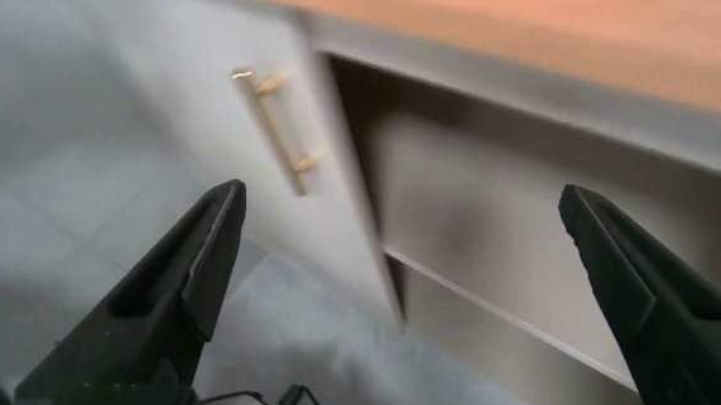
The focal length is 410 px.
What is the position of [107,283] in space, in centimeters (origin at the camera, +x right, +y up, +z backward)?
(-45.5, -14.6, -75.9)

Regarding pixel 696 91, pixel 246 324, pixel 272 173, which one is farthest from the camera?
pixel 246 324

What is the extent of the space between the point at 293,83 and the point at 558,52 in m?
0.189

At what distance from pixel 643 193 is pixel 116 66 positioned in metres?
0.712

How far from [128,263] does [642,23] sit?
0.832 m

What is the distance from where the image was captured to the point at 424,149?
0.625m

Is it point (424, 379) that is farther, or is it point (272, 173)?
point (424, 379)

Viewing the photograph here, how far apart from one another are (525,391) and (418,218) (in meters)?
0.352

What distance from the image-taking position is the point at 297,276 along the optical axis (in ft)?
3.312

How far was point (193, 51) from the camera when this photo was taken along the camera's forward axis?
0.356 meters

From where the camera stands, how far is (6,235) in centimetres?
59.1

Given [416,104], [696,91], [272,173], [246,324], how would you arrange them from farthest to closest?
[246,324], [416,104], [272,173], [696,91]

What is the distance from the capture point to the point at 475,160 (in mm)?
604

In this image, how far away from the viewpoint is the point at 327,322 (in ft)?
3.052

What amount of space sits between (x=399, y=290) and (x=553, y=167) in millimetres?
367

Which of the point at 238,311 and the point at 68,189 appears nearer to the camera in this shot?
the point at 68,189

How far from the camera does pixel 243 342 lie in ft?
3.129

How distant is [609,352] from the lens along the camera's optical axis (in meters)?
0.425

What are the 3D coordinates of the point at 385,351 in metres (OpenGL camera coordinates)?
(0.053, -0.313, -0.864)

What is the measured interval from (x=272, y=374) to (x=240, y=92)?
29.14 inches

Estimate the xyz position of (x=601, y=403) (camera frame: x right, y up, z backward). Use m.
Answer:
(0.373, -0.311, -0.621)

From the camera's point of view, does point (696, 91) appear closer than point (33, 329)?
Yes

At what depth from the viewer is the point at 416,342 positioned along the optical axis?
2.820ft
